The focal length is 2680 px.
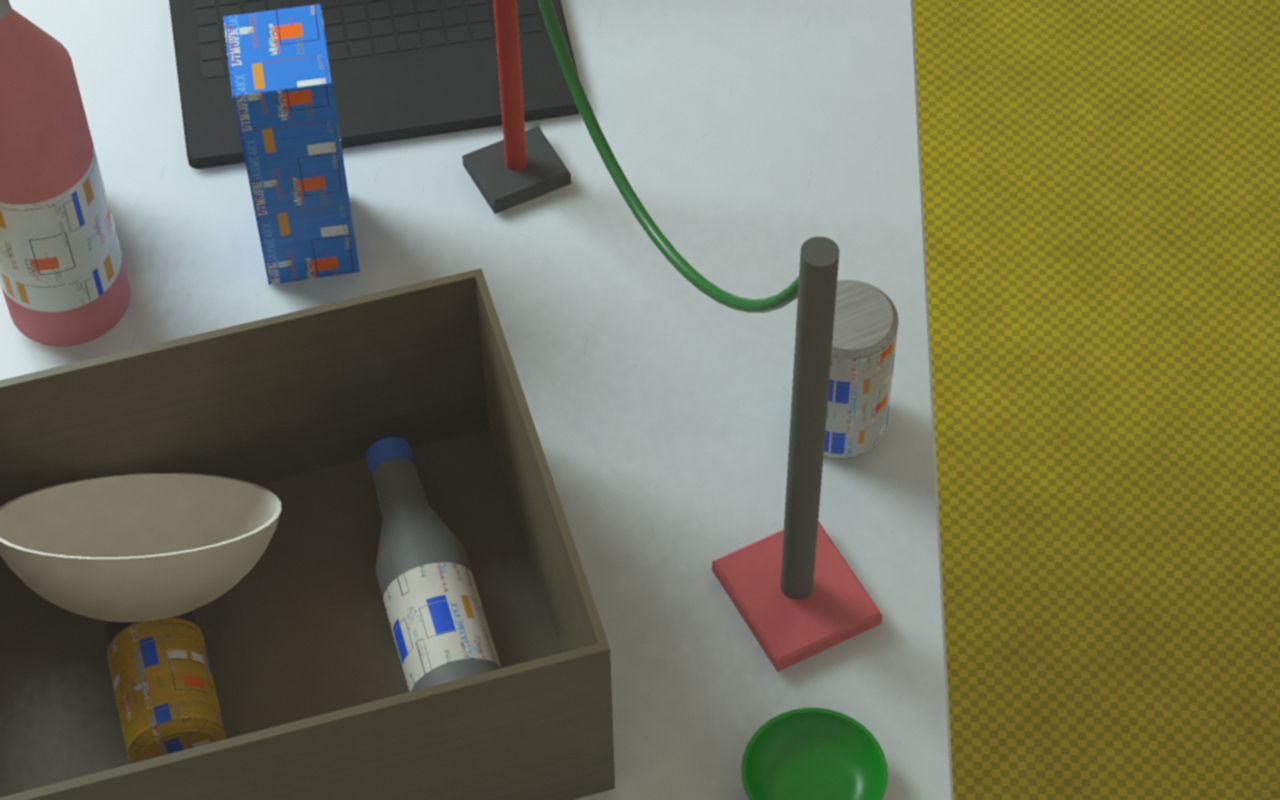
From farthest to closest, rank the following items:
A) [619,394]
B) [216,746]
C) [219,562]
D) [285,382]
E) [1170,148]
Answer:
[1170,148], [619,394], [285,382], [219,562], [216,746]

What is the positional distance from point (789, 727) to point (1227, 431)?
111.9 cm

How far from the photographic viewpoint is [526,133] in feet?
6.609

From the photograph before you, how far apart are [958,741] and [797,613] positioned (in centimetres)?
77.5

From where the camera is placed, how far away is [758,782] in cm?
169.1

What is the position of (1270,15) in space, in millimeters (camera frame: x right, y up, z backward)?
(715, 436, -3044)

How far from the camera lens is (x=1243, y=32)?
302.8cm

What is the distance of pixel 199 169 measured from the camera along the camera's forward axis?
2.016 metres

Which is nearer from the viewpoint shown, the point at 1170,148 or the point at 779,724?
the point at 779,724

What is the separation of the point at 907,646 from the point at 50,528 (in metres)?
0.565

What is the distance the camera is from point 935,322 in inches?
109.62

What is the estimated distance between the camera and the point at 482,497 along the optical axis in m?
1.831

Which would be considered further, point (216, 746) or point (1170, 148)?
point (1170, 148)

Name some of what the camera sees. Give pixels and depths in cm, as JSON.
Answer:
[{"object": "box", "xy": [291, 142], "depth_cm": 183.3}, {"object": "bowl", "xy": [137, 530], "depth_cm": 177.2}]

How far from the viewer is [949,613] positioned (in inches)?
101.29

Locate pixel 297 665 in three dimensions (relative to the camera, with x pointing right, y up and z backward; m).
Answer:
(-0.224, -0.174, -1.753)

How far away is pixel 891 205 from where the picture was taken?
1.988 meters

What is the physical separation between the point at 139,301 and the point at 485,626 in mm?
408
